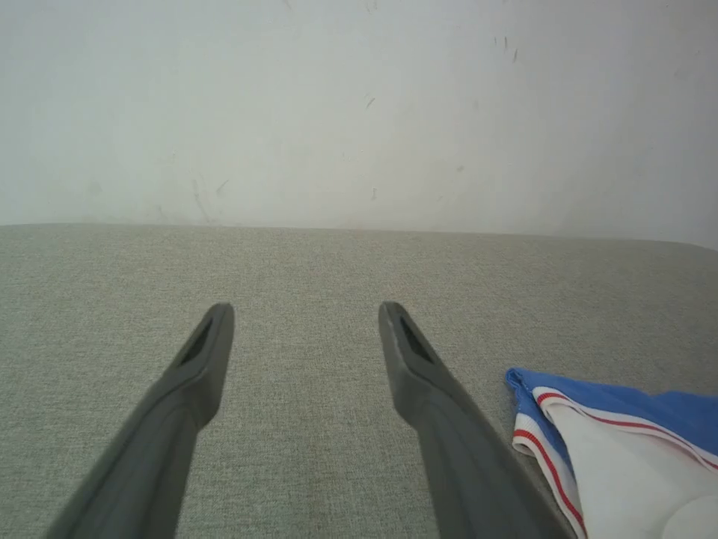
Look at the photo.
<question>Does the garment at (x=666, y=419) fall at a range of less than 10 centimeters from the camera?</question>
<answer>no</answer>
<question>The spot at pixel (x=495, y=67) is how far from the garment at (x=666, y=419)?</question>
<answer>approximately 438 millimeters</answer>
